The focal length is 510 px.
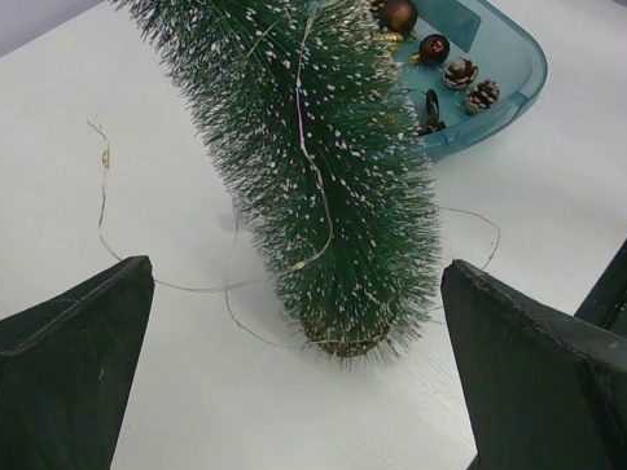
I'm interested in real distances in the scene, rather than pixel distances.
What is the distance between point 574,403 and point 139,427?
39.4 cm

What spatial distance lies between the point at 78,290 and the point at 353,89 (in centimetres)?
12.9

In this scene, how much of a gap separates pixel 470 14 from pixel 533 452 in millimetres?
586

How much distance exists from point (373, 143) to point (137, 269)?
0.121 m

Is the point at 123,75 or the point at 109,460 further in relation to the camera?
the point at 123,75

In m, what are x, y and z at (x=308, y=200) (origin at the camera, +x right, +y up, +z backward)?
(-0.002, 0.016, -0.231)

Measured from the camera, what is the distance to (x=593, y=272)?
0.492 metres

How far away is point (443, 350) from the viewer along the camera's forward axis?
449 millimetres

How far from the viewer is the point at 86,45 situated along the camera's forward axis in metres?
0.633

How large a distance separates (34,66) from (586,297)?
0.676 metres

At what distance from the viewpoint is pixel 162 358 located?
43.6 cm

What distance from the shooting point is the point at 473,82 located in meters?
0.588

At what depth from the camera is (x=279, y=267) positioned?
0.297 metres

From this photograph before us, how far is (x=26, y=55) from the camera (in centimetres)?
62.1

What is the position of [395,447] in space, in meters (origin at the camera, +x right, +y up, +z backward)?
(0.064, -0.166, -0.408)

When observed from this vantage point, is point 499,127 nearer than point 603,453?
No

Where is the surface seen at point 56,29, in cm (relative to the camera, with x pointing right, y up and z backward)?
(-34.7, 27.8, -64.9)

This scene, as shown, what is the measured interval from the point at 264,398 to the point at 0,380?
14.37 inches

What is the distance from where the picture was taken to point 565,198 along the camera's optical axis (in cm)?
53.4

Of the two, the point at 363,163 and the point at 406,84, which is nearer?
the point at 363,163

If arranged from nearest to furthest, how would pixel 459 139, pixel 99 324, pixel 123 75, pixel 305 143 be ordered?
pixel 99 324
pixel 305 143
pixel 459 139
pixel 123 75

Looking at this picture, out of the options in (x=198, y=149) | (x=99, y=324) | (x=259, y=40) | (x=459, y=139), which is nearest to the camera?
(x=99, y=324)

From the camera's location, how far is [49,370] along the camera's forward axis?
0.294ft
